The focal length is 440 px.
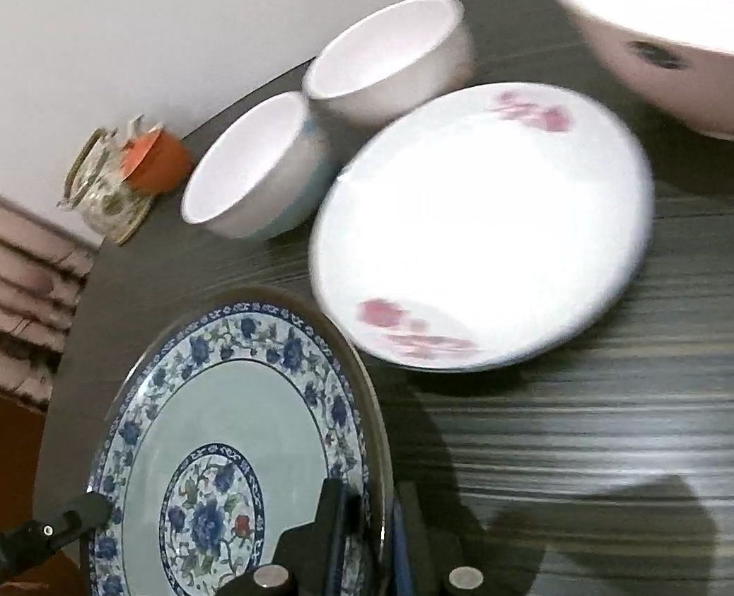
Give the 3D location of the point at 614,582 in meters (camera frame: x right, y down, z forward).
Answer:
(0.091, 0.098, 0.113)

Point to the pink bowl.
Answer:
(706, 35)

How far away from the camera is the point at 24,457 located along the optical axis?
2.355 ft

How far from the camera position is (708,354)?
5.18 inches

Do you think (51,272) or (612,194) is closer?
(612,194)

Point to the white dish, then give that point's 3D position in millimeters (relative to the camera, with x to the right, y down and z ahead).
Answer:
[479,227], at (57, -37, 214)

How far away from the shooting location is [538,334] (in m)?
0.148

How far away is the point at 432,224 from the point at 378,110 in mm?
84

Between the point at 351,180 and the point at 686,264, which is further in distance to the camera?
the point at 351,180

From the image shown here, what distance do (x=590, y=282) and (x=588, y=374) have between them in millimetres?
37

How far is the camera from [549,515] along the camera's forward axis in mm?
139

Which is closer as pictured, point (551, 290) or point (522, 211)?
point (551, 290)

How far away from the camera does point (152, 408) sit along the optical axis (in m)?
0.203

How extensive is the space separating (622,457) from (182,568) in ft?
0.638

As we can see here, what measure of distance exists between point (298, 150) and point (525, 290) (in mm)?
157

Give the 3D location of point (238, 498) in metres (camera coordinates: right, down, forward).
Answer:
(-0.053, 0.080, 0.157)

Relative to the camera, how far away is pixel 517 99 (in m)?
0.216

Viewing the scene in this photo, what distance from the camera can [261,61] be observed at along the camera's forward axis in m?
0.477

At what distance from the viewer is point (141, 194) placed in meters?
0.518
